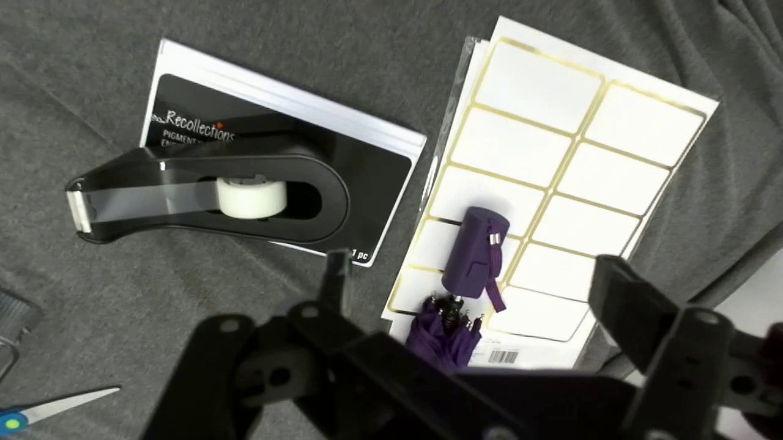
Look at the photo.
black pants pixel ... Black pants not found.
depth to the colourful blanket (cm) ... Not visible.
the black tape dispenser measured width (cm) ... 6.1
